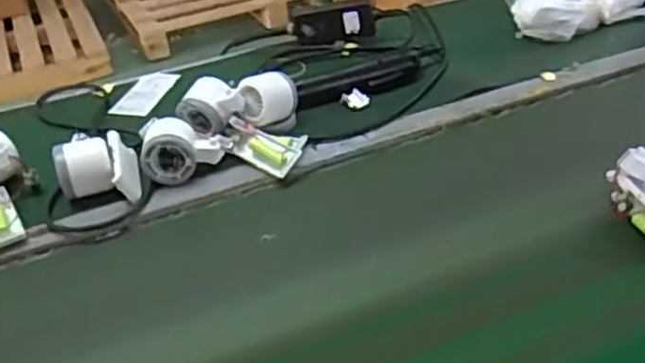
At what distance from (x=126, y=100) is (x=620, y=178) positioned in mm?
640

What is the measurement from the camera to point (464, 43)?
3.395 feet

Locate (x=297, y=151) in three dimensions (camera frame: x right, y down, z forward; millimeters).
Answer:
(-28, -32, 799)

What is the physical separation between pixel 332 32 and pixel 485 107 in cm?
28.8

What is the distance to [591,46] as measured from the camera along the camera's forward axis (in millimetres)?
999

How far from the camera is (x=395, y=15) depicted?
1.062 meters

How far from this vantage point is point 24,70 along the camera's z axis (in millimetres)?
2705

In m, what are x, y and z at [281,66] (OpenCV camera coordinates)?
(-0.059, -0.164, 1.036)

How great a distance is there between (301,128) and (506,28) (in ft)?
1.299

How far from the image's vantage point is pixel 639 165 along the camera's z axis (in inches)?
26.22

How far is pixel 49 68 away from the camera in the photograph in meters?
2.762

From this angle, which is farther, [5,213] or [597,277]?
[5,213]

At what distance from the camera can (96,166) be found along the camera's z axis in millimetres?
763

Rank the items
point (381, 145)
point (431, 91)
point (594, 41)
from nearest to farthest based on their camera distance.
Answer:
point (381, 145) < point (431, 91) < point (594, 41)

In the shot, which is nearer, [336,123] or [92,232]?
[92,232]

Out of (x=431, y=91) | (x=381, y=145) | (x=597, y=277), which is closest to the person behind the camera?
(x=597, y=277)

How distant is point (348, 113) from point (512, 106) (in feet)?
0.671

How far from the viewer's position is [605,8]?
3.378ft

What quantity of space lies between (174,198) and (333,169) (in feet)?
0.589

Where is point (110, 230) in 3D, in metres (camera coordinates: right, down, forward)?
(-0.224, 0.053, 0.744)

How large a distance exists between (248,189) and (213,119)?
0.114 meters

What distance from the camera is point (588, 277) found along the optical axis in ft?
2.010
